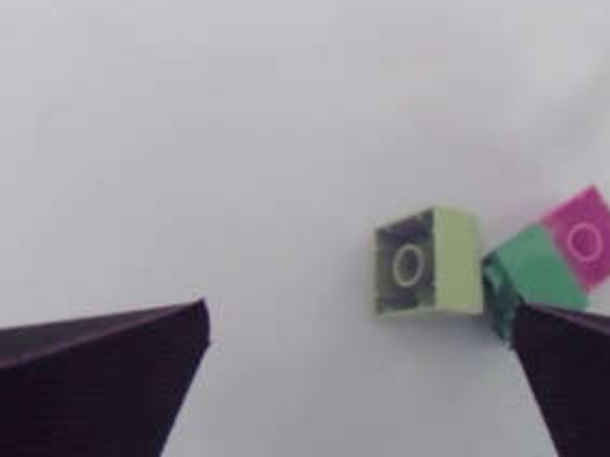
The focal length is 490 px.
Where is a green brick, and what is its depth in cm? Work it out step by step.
Pixel: (430, 242)
Edge pixels: (425, 210), (428, 313)
Apparent size = √((428 − 425)² + (313 − 210)²) = 103 px
True size ≈ 3.2 cm
Depth = focal length × true size / apparent size = 490 × 3.2 / 103 = 15.2 cm
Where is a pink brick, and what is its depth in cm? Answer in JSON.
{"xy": [598, 253], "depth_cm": 15.4}
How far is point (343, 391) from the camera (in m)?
0.16
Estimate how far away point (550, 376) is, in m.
0.09
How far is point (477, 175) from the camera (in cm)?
18.6
